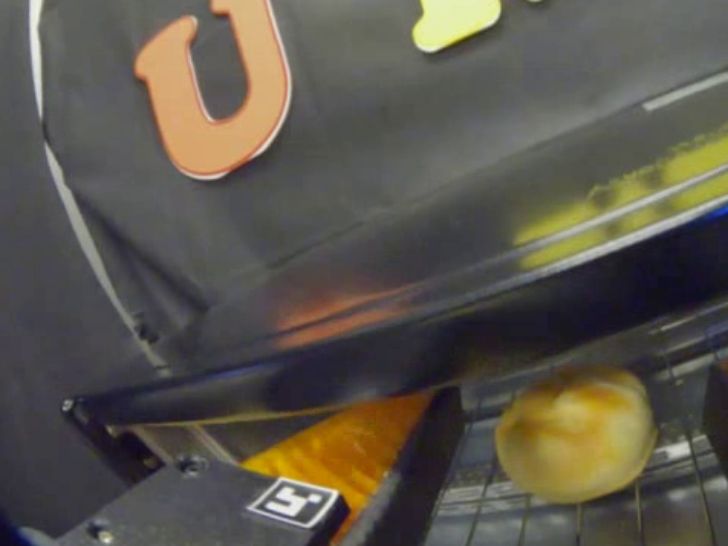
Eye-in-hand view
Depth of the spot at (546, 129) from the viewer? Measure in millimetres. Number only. 504
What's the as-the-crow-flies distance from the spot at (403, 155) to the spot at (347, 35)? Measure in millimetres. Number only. 198
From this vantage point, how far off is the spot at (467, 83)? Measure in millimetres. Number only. 529
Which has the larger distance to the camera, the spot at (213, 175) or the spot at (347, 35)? spot at (213, 175)
